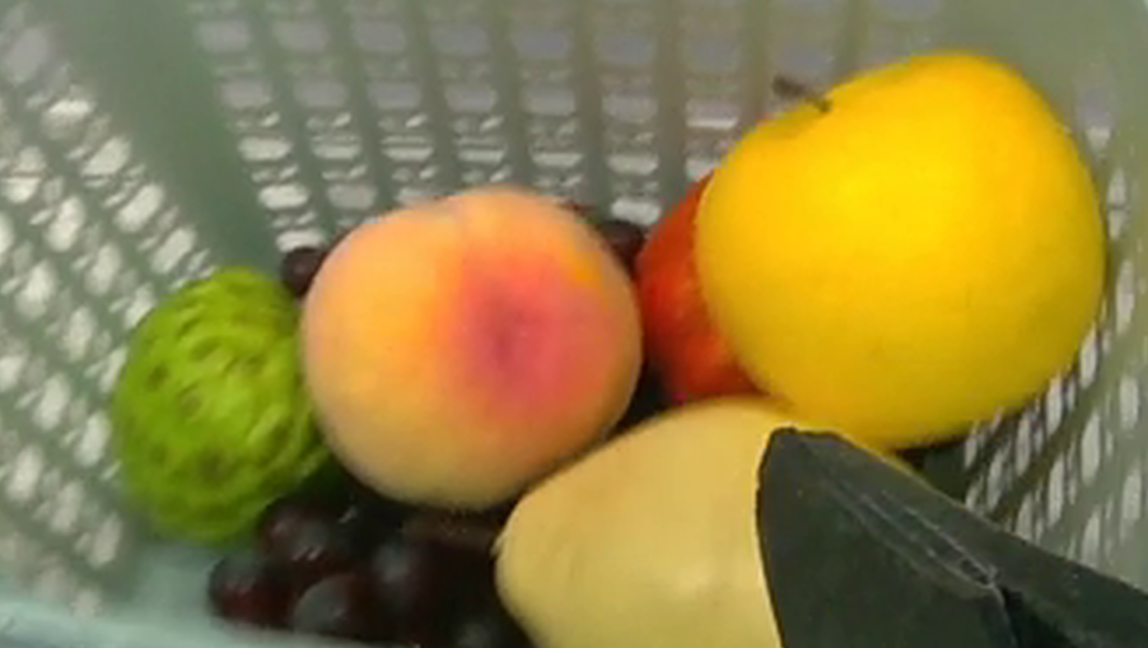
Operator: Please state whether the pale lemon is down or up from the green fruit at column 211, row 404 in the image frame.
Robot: down
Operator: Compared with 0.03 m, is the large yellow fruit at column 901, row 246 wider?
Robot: yep
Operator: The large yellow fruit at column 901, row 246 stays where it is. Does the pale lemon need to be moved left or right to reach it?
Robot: right
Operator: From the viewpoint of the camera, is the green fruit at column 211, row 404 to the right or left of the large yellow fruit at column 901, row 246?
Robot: left
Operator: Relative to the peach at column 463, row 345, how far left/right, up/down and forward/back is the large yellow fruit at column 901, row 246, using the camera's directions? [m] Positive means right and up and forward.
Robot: +0.080, +0.020, -0.048
